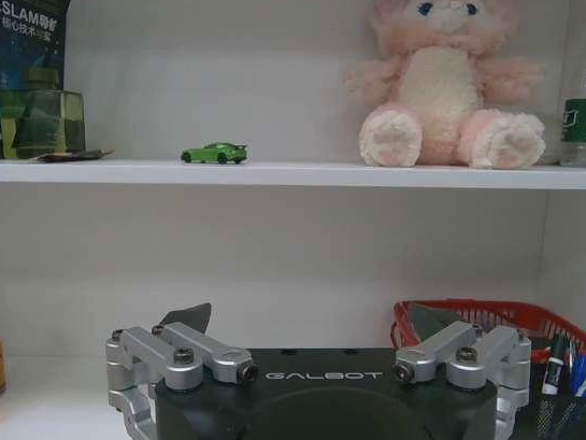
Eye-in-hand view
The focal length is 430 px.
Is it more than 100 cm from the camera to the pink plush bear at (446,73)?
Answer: No
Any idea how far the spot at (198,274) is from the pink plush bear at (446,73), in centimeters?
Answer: 47.8 cm
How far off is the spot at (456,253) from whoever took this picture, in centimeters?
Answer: 69.9 cm
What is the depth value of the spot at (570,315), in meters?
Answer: 0.625 m
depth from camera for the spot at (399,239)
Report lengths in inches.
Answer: 27.3 in
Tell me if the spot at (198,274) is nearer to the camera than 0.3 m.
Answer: No
